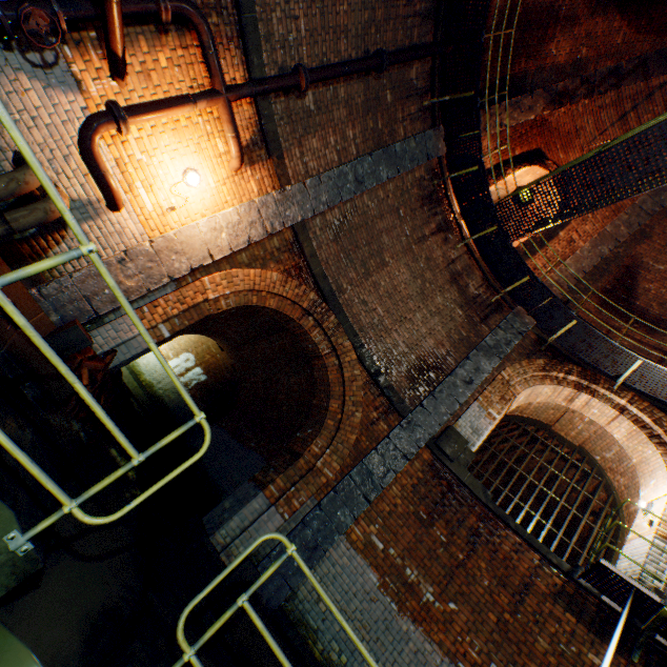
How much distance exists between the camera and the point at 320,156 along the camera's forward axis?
6843mm

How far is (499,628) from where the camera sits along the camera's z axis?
5.62 metres

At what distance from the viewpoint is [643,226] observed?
10482 millimetres

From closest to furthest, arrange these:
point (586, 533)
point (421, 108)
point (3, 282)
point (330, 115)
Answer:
point (3, 282) < point (330, 115) < point (421, 108) < point (586, 533)

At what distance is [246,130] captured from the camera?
5.74 meters

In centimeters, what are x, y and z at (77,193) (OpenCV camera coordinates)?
(-348, -190, 457)

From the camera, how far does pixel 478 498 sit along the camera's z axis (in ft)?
22.6

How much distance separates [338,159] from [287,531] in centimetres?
740

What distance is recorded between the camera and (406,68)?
751 centimetres

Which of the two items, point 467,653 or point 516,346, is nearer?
point 467,653

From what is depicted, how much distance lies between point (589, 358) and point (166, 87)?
11.0m

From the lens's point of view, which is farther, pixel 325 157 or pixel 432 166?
pixel 432 166

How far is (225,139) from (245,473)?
308 inches

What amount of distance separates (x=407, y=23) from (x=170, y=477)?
30.1ft

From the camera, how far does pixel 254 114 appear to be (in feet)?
18.7

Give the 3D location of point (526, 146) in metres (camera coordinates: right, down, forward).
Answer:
(5.93, -5.73, 10.33)

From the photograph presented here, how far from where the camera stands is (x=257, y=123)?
5808 millimetres

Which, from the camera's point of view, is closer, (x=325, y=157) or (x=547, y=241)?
(x=325, y=157)

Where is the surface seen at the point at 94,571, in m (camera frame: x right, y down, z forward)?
(-2.28, 2.27, 3.22)

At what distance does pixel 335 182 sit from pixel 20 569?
7.01 metres

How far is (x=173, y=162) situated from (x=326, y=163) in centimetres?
308

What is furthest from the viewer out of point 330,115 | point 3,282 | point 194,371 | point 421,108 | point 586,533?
point 194,371

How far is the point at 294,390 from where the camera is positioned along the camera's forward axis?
10778mm
